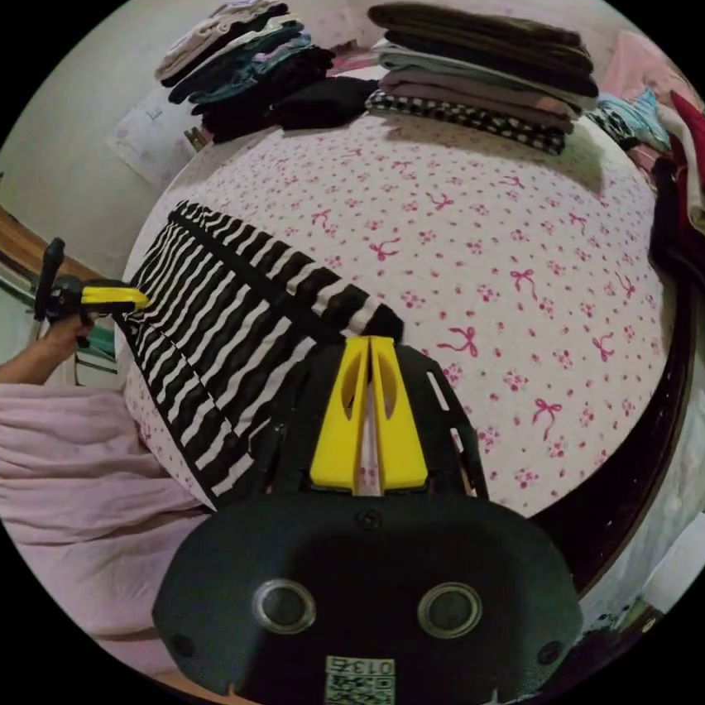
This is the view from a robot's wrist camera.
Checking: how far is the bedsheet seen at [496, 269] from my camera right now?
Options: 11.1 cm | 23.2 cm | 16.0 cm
16.0 cm
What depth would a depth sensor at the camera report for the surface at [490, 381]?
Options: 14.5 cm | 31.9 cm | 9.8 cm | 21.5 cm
14.5 cm
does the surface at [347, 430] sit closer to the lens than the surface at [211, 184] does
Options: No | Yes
Yes
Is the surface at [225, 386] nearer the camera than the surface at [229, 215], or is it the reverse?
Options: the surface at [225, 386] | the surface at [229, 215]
the surface at [225, 386]
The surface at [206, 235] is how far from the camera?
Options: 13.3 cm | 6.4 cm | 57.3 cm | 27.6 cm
27.6 cm
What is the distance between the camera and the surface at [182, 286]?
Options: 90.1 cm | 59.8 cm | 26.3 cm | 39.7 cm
26.3 cm
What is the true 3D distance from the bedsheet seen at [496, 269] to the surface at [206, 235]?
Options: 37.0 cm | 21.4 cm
37.0 cm
